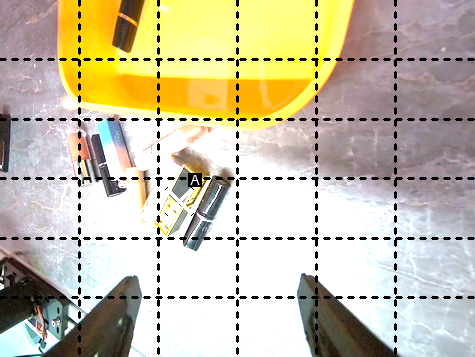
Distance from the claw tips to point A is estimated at 12 cm.
